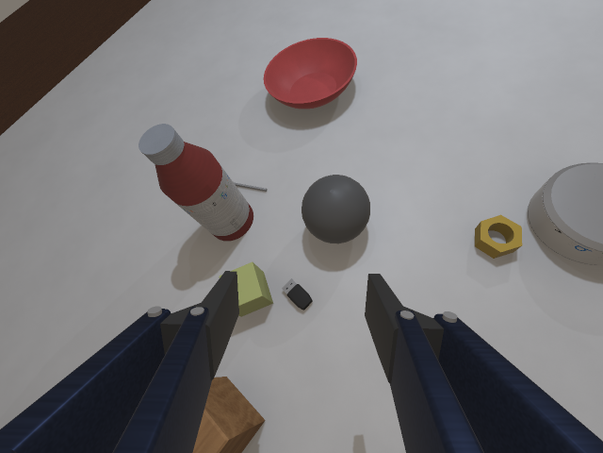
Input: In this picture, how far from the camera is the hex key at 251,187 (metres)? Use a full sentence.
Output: The distance between the lens and the hex key at 251,187 is 0.351 metres.
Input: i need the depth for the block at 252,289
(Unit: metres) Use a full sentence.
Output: Seen from the camera, the block at 252,289 lies at a depth of 0.261 metres.
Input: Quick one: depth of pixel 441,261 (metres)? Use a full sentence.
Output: The estimated depth of pixel 441,261 from the camera is 0.272 metres.
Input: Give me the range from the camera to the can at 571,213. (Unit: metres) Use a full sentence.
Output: The distance from the camera to the can at 571,213 comes out to 0.234 metres.
